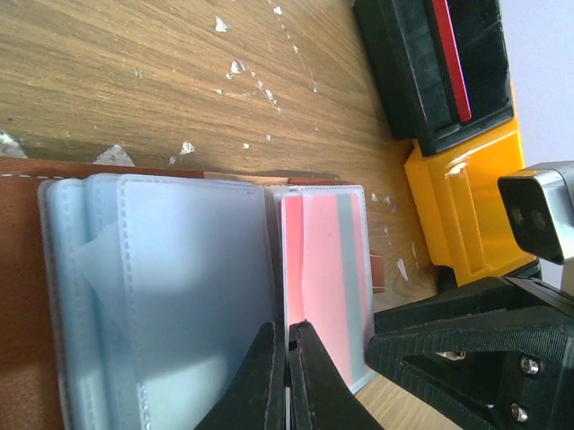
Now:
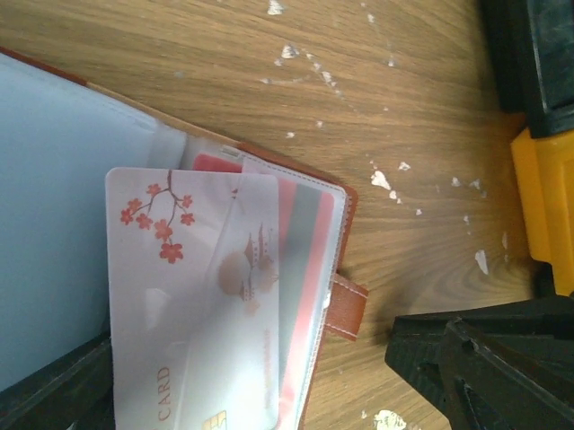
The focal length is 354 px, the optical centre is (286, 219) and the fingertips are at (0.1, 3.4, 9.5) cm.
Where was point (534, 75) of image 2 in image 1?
[419, 106]
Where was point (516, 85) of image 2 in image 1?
[404, 115]
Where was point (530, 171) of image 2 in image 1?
[423, 187]
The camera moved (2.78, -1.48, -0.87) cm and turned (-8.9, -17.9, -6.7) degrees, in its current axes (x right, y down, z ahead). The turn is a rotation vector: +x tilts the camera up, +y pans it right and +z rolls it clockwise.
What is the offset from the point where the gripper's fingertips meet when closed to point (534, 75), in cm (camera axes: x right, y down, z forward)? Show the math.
In image 1: (419, 106)
Lens distortion: small
Corrected for the turn = (419, 106) rotated by (8.9, 17.9, 6.7) degrees = (605, 38)
Parallax in x = 605 - 534 = 71 px
Pixels from centre = 605 - 286 = 319 px
Depth = (focal length * move right - pixels from centre * move ahead) / parallax = (354 * 2.78 - 319 * (-0.87)) / 71 = (984.12 - (-277.53)) / 71 = 1261.65 / 71 = 17.8 cm
Right of the camera: about 12.7 cm
Down from the camera: about -7.3 cm
Offset = (right, down, depth) - fingertips = (12.7, -7.3, 17.8) - (0.1, 3.4, 9.5) = (12.6, -10.7, 8.3) cm
Between the fingers? no
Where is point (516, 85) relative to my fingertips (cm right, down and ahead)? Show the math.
In image 1: (404, 115)
Lens distortion: small
Corrected for the turn = (404, 115) rotated by (8.9, 17.9, 6.7) degrees = (580, 51)
Parallax in x = 580 - 516 = 64 px
Pixels from centre = 580 - 286 = 294 px
Depth = (focal length * move right - pixels from centre * move ahead) / parallax = (354 * 2.78 - 294 * (-0.87)) / 64 = (984.12 - (-255.78)) / 64 = 1239.9 / 64 = 19.4 cm
Right of the camera: about 12.8 cm
Down from the camera: about -7.4 cm
Offset = (right, down, depth) - fingertips = (12.8, -7.4, 19.4) - (0.1, 3.4, 9.5) = (12.7, -10.8, 9.9) cm
Between the fingers? no
